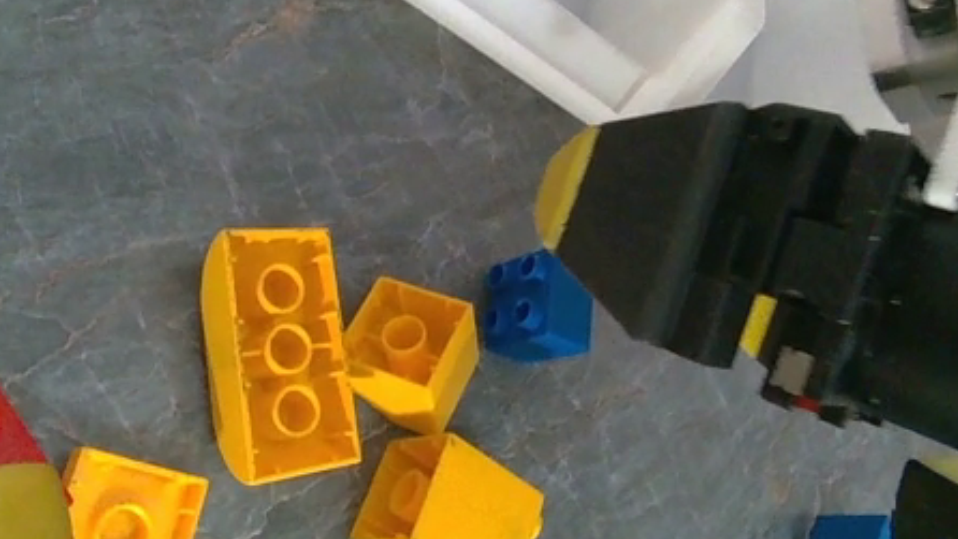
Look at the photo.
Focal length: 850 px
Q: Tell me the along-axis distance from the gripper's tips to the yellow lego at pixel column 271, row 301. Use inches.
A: 4.7 in
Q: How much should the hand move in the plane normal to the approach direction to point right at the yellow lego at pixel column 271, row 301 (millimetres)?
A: Left: 54 mm and down: 52 mm
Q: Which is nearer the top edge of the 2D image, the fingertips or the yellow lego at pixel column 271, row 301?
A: The yellow lego at pixel column 271, row 301
